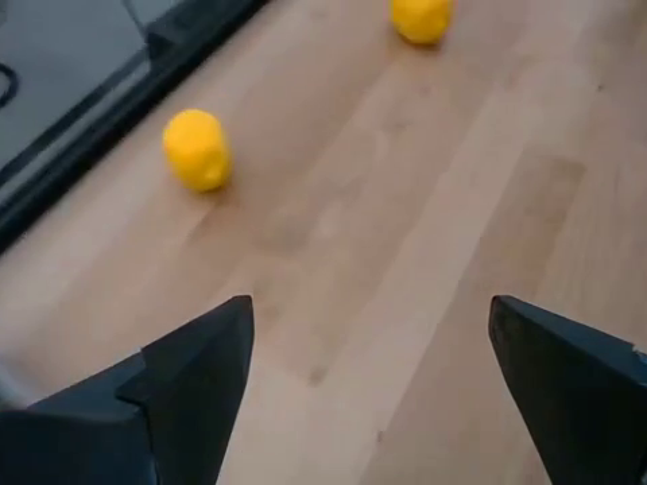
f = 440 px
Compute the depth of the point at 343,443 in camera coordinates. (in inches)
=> 9.8 in.
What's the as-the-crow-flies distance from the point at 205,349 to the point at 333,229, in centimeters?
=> 25.0 cm.
